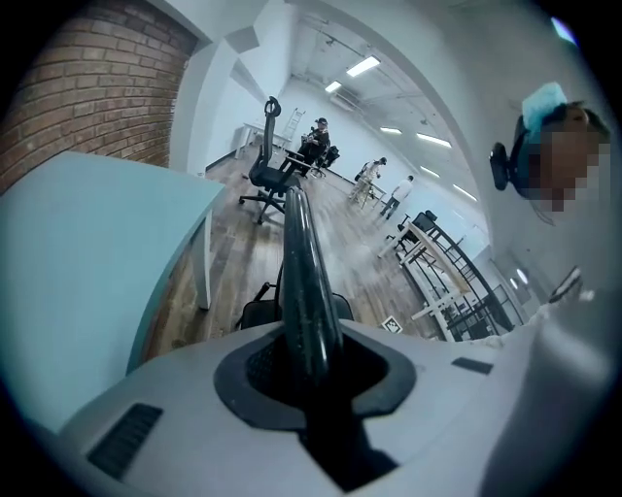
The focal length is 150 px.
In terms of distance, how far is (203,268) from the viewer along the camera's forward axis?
54.6 cm

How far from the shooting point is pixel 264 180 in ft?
4.554

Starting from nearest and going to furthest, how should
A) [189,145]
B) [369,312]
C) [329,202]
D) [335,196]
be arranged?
[189,145], [369,312], [329,202], [335,196]

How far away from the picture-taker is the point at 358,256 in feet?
7.091

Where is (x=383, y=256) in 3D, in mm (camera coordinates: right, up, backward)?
(1354, -170, -2582)

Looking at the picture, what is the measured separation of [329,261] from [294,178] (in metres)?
1.151

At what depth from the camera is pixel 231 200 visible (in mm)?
1697

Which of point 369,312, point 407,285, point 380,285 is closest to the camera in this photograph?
point 369,312

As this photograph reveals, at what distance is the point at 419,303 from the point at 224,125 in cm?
429.3

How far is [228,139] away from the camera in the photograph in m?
2.254

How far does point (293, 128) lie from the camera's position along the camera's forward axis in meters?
5.644

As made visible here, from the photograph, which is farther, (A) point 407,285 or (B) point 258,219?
(A) point 407,285

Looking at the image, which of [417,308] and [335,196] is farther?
[335,196]

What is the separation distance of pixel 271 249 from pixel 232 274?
1.554 ft

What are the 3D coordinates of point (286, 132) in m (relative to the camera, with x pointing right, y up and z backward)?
(-1.155, 5.397, -5.781)

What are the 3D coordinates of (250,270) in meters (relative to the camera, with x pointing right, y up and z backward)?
(-0.507, -0.190, -1.168)

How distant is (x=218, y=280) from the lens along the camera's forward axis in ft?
3.191

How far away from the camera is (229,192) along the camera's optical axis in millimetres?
1790

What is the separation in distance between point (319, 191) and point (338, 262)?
8.191ft

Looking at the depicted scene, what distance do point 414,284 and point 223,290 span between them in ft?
9.658

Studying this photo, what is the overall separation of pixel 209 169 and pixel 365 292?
3.003 meters

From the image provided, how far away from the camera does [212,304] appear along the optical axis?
0.841 meters

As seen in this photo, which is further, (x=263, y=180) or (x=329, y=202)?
(x=329, y=202)
